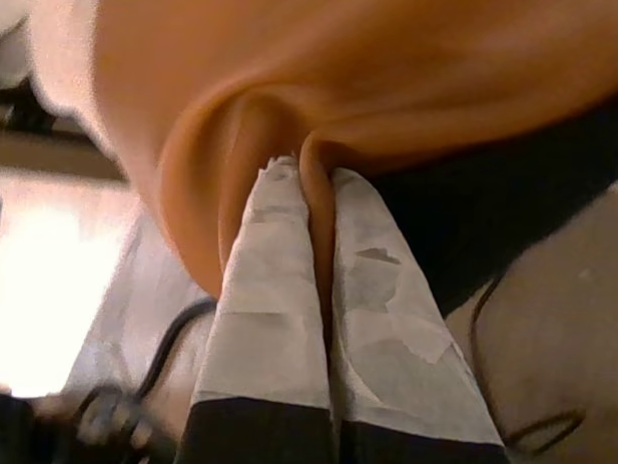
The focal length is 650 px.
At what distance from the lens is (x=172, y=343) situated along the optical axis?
4.629 feet

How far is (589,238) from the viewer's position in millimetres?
778

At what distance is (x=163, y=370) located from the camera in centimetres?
142.0

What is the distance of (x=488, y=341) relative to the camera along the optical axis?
859 mm

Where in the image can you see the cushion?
[410,7]

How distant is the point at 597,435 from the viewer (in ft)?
2.465

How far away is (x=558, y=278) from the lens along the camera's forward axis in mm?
800

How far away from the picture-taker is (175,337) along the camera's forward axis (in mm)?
1405
